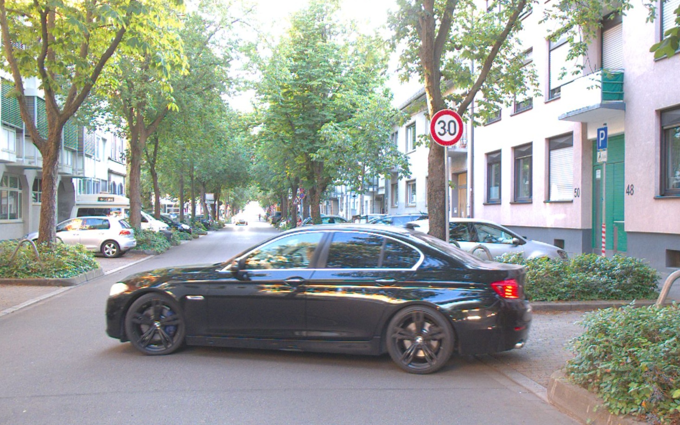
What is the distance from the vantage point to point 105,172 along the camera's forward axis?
5433 cm

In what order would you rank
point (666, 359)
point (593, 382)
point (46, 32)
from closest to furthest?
point (666, 359) → point (593, 382) → point (46, 32)

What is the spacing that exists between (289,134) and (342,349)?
3535 cm

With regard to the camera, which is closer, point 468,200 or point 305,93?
point 468,200

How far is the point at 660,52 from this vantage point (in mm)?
7272

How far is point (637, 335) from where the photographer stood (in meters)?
5.56

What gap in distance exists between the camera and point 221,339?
8.03 metres

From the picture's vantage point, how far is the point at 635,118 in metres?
18.0

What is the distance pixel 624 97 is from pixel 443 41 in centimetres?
733

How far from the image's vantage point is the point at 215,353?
27.5ft

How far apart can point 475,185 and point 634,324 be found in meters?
25.9

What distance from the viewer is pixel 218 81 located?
113 feet

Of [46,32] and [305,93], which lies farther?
[305,93]

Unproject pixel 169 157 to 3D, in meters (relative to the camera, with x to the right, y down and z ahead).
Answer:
(-9.25, -2.86, 40.83)

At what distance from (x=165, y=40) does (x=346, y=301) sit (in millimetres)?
12444

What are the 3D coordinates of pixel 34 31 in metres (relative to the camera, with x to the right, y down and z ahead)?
(-6.63, -3.75, 16.42)

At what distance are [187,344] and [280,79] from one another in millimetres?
23708

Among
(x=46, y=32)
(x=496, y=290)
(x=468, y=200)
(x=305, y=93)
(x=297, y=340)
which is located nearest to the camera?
(x=496, y=290)

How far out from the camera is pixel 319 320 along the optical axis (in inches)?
308

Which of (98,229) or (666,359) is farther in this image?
(98,229)

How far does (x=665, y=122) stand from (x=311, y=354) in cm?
1196

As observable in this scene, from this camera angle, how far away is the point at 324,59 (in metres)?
36.0

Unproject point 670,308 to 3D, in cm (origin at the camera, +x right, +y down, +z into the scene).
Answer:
(262, 73, 588)
